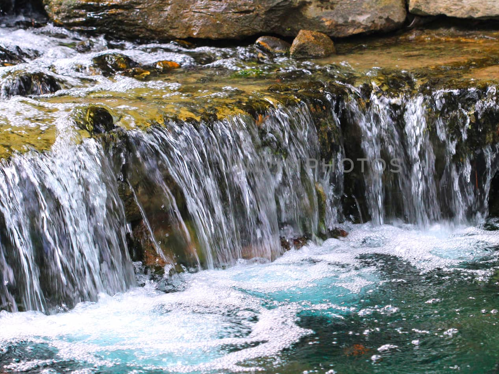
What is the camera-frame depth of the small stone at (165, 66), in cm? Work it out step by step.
Edge pixels: (154, 66), (180, 64)
True size across the view ≈ 28.0 cm
Apparent size = √((180 - 154)² + (66 - 64)²) = 26 px
Focal length ≈ 560 px
Depth = focal length × true size / apparent size = 560 × 28.0 / 26 = 603.1 cm
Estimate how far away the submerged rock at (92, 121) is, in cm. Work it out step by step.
Edge pixels: (75, 119), (113, 119)
True size across the view ≈ 28.6 cm
Apparent size = 113 - 75 = 38 px
Depth = focal length × true size / apparent size = 560 × 28.6 / 38 = 421.5 cm
